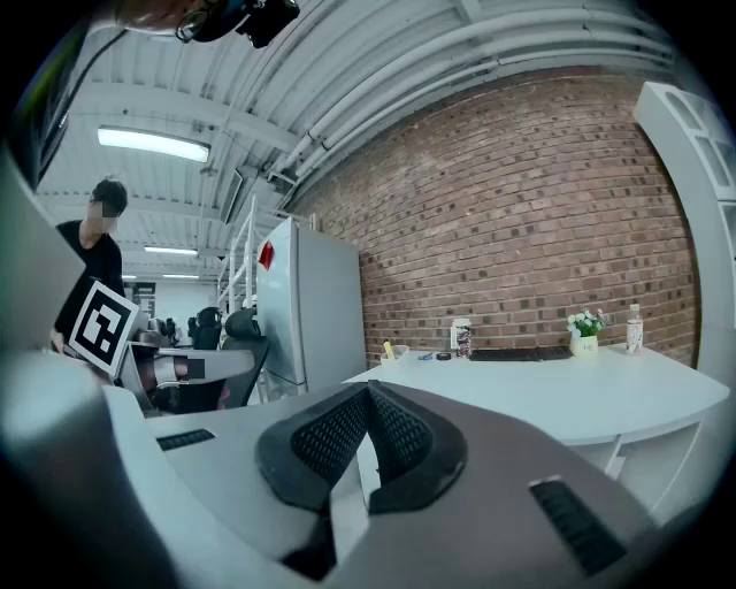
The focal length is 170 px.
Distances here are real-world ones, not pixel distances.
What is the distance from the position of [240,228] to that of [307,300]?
2.766 metres

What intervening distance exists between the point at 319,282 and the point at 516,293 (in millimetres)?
1006

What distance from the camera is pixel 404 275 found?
1.067 meters

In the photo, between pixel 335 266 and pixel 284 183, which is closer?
pixel 335 266

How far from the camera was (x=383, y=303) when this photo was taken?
1.161m

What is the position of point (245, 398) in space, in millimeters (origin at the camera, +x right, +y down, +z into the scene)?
(-552, 464, 614)

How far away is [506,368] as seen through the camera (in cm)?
52.4

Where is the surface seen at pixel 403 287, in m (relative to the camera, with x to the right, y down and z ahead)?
(0.214, -0.050, 1.073)

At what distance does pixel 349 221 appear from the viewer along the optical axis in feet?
4.575

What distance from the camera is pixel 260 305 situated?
996 mm

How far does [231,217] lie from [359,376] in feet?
10.110

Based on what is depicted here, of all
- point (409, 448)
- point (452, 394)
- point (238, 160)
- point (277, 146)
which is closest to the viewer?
point (409, 448)

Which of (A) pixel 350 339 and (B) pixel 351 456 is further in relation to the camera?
(A) pixel 350 339

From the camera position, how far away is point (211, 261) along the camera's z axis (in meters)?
2.933

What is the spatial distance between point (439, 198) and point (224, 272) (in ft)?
12.039

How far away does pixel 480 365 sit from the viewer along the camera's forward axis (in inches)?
24.27

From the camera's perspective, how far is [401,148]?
1065 mm
